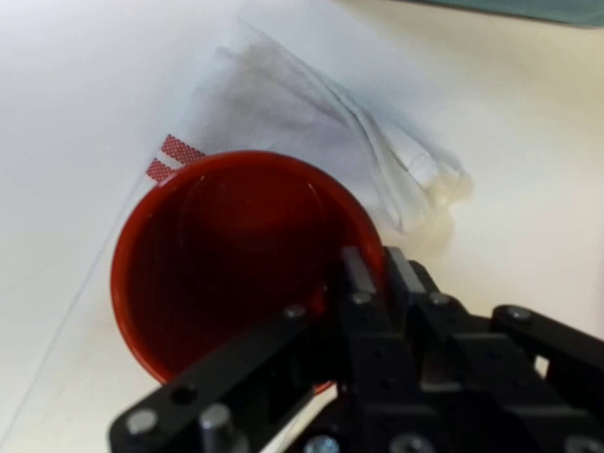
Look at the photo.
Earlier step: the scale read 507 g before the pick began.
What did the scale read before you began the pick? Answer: 507 g
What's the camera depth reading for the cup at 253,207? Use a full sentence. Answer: The cup at 253,207 sits 21.2 cm from the camera.
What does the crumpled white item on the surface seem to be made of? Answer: Fabric
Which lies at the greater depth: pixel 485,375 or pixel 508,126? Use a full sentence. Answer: Comparing pixel 485,375 with pixel 508,126, the object at greater depth is pixel 508,126.
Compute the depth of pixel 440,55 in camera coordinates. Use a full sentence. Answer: Looking through the camera, pixel 440,55 is about 24.4 cm away.
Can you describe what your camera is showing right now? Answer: A black gripper is at the rim of a red, round, open container, with a white cloth with red patterned marks lying beside it on a pale surface.
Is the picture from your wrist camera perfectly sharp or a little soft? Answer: A little soft
